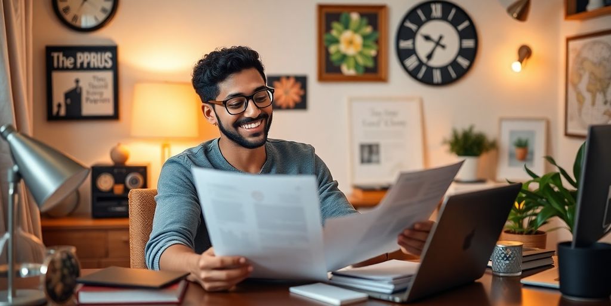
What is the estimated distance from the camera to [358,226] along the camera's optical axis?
4.82 feet

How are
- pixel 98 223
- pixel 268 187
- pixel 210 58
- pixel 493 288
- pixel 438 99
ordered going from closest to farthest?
pixel 268 187 < pixel 493 288 < pixel 210 58 < pixel 98 223 < pixel 438 99

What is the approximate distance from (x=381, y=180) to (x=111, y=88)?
1.66m

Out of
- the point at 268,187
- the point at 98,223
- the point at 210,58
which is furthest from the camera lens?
the point at 98,223

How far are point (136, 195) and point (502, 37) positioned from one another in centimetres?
291

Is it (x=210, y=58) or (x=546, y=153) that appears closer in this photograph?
(x=210, y=58)

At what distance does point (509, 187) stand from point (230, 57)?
3.12 feet

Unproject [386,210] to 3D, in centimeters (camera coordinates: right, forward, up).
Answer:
(16, 147, -11)

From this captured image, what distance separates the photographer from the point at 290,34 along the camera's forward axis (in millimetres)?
4262

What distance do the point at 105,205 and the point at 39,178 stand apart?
260 cm

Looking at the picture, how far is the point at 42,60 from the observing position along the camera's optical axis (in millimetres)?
4090

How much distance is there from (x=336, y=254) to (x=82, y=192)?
2934 millimetres

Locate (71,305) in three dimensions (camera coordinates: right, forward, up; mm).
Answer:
(-466, 1460, -303)

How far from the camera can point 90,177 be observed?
405 cm

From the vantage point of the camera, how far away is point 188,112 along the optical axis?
3.94m

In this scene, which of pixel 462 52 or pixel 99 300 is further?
pixel 462 52

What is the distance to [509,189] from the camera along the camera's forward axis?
163 cm

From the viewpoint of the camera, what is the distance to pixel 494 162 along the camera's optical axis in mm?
4465

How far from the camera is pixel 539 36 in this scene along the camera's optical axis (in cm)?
444

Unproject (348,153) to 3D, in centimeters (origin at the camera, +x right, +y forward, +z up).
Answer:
(25, 434, -1)

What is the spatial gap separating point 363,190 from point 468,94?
36.9 inches

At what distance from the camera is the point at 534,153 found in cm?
445

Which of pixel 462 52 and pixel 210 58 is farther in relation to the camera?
pixel 462 52
